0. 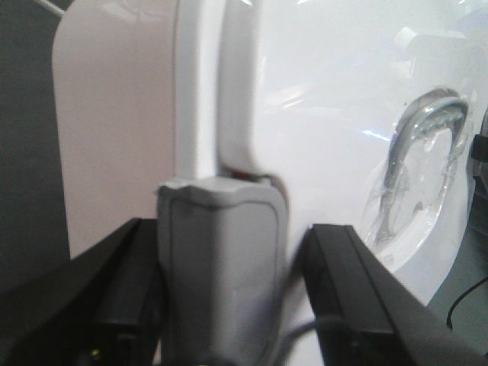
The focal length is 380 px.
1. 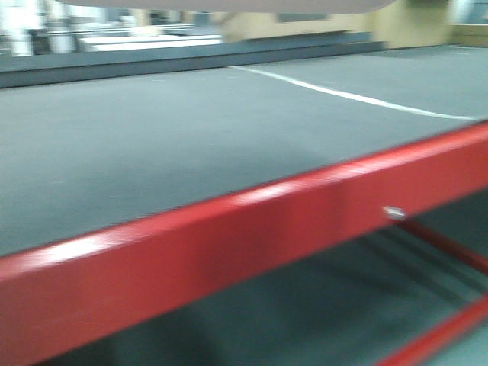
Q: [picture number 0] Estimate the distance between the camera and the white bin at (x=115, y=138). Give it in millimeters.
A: 119 millimeters
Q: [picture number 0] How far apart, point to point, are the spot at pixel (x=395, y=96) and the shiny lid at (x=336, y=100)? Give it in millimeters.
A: 49 millimeters
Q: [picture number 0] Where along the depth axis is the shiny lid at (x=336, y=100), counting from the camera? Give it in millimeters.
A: 122 millimeters
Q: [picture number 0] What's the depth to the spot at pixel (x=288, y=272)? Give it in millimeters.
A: 108 millimeters
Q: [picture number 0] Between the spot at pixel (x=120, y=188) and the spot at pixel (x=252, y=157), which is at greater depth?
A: the spot at pixel (x=120, y=188)
